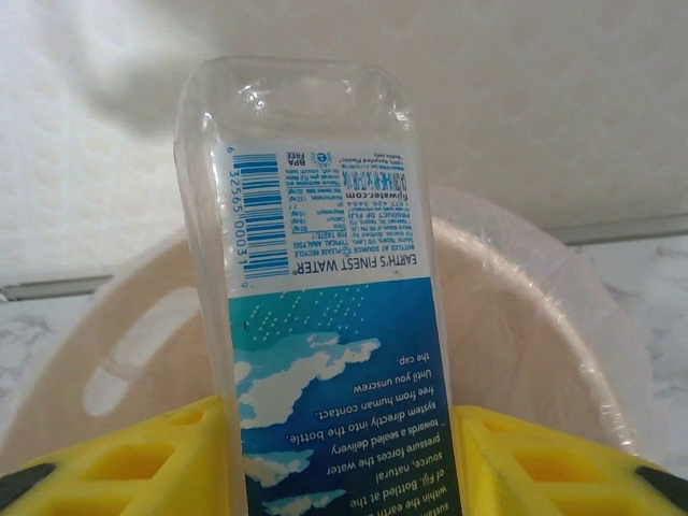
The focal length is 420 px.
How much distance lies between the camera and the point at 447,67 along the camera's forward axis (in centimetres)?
35.7

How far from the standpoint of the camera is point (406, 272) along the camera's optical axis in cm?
8.4

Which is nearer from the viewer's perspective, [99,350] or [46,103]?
[99,350]

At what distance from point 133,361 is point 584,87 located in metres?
0.418

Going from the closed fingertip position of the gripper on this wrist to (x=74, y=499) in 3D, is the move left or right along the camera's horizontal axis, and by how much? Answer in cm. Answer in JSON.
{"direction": "left", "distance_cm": 3.8}

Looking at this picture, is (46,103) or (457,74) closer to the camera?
(457,74)

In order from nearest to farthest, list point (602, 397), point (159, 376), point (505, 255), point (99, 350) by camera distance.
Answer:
point (602, 397) < point (505, 255) < point (99, 350) < point (159, 376)

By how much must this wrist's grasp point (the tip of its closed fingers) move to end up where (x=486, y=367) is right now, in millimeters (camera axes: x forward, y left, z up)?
(173, -89, -30)

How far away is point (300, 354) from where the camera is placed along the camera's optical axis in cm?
7.4

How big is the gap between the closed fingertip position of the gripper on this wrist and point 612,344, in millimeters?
120

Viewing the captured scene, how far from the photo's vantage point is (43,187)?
19.45 inches

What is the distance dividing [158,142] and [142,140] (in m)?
0.016

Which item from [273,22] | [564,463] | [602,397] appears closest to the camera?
[564,463]

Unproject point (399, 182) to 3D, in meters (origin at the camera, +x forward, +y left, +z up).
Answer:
(0.087, -0.011, 0.016)

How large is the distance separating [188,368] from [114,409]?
53 millimetres

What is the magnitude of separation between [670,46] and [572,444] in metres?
0.408

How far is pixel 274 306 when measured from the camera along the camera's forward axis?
7.4cm

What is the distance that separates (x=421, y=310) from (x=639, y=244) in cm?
52.8

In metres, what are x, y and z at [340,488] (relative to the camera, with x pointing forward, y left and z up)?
(0.071, 0.001, -0.038)

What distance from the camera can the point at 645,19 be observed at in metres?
0.323

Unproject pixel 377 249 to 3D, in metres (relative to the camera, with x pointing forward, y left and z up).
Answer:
(0.082, -0.007, 0.002)

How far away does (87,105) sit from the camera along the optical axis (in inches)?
15.57

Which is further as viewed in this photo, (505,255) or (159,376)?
(159,376)

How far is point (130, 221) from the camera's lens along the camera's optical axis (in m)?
0.546

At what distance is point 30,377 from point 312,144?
0.205m

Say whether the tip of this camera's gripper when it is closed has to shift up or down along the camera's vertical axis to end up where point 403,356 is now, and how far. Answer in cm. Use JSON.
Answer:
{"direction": "up", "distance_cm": 1.8}

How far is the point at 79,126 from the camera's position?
0.415 m
